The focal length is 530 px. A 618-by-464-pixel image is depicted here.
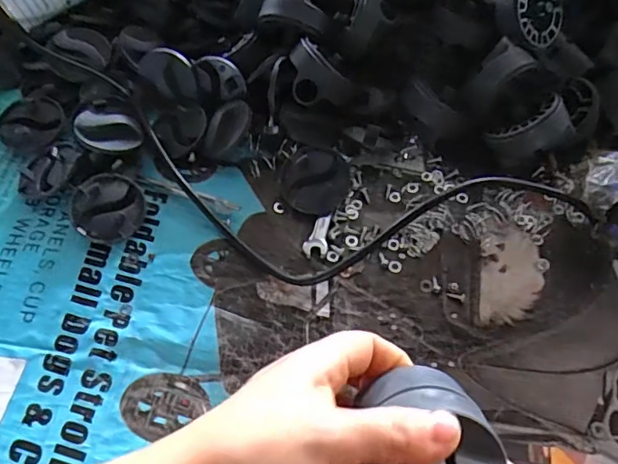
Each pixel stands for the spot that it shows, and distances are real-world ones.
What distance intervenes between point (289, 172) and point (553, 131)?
0.695 ft

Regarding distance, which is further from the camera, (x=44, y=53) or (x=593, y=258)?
(x=44, y=53)

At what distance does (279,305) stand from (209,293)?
0.053m

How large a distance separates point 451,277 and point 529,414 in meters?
0.109

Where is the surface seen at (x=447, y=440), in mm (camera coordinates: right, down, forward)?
(56, 84, 214)

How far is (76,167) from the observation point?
442mm

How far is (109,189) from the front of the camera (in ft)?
1.403

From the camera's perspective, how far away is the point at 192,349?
0.377 m

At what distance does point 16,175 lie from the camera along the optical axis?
1.511 feet

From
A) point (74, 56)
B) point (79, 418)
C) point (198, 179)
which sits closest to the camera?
point (79, 418)

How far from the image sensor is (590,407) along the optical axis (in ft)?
1.180

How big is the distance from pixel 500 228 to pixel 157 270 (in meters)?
0.273

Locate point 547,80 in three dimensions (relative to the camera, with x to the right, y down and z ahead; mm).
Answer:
(212, -134, 471)

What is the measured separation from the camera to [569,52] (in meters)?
0.491

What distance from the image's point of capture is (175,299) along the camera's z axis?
1.310ft

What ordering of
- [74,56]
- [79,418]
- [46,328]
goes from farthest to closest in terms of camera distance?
1. [74,56]
2. [46,328]
3. [79,418]

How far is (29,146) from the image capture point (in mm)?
468

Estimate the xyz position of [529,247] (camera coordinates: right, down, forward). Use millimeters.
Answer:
(175, 12, 422)

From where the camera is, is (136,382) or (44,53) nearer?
(136,382)

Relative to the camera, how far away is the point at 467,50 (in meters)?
0.497

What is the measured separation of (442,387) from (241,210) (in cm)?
23.6

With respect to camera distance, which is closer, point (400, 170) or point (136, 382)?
point (136, 382)

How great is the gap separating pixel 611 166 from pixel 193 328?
326 mm
